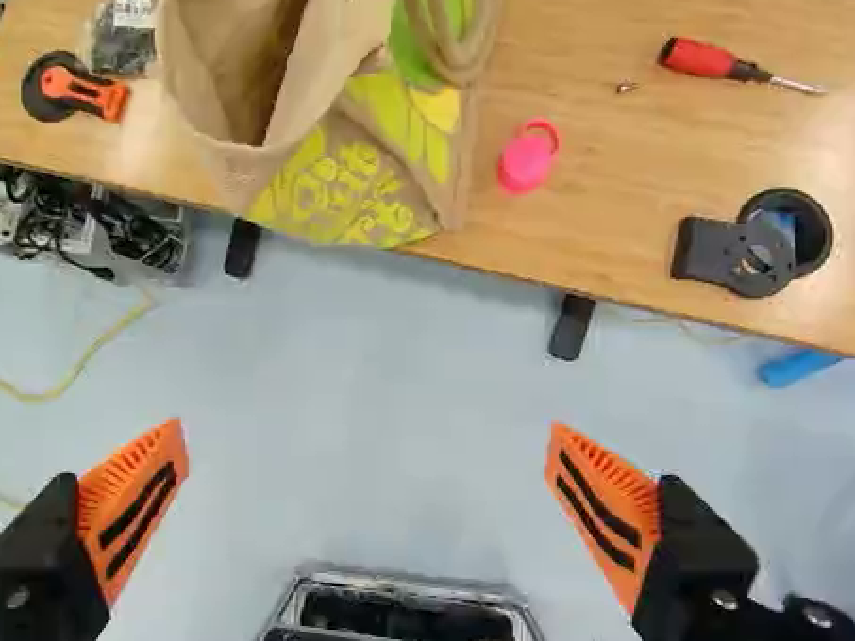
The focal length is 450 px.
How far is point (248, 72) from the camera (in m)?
0.26
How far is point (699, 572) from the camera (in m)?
0.08
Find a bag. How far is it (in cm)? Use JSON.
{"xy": [319, 83], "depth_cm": 21.0}
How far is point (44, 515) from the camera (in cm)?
8.9
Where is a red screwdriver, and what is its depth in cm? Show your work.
Location: (689, 55)
Endpoints: (662, 50), (825, 91)
Size in pixels = sqrt((825 - 662)**2 + (91 - 50)**2) = 168 px
Actual size ~ 17.8 cm
Depth = focal length * actual size / size in pixels = 450 * 17.8 / 168 = 47.7 cm
